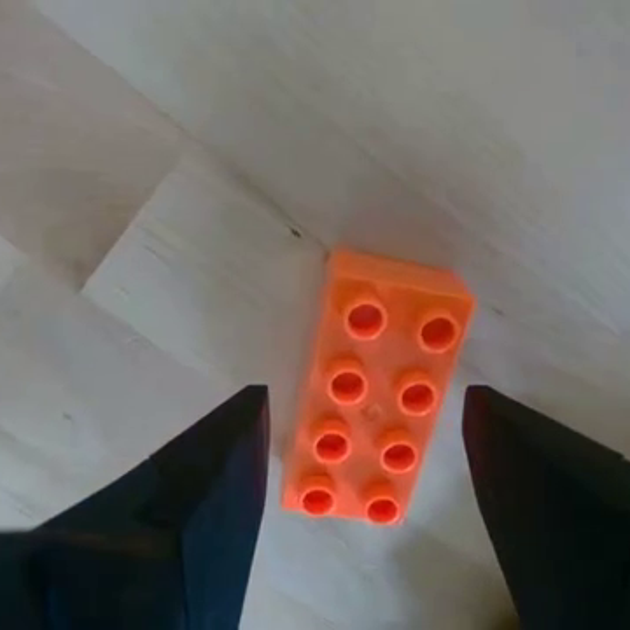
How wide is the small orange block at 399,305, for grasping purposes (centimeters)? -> My estimate is 3.2 cm.
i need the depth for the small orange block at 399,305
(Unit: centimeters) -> Close to 12.7 cm.
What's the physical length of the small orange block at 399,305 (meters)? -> About 0.067 m, I think.
